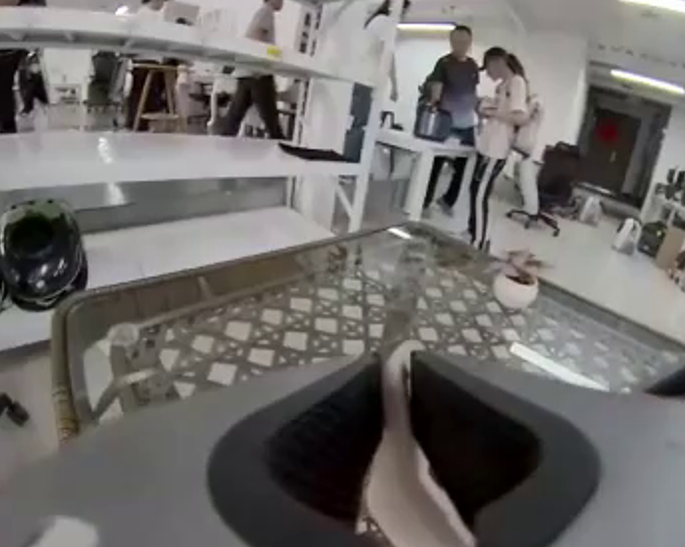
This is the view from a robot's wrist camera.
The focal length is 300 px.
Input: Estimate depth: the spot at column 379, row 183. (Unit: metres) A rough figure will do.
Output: ~2.57 m.
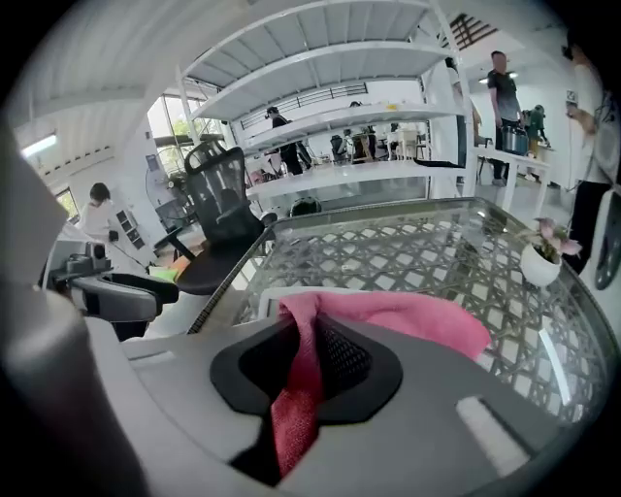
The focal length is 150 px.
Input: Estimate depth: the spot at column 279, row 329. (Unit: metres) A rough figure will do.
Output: ~0.08 m.
